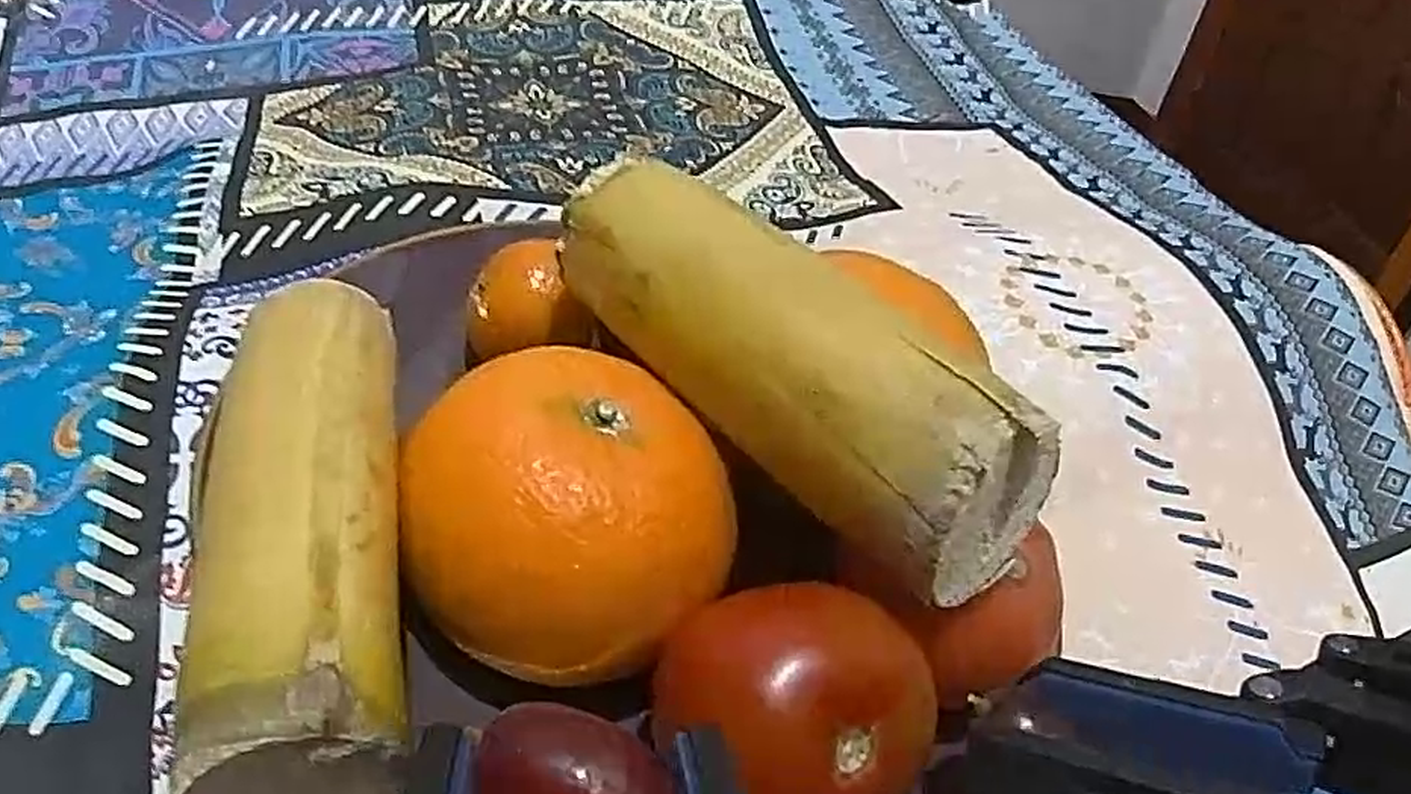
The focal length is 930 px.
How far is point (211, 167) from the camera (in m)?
0.31
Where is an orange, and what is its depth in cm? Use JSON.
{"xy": [565, 494], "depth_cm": 15.3}
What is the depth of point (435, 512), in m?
0.15
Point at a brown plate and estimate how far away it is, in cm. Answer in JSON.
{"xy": [423, 282], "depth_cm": 23.5}
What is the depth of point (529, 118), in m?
0.35
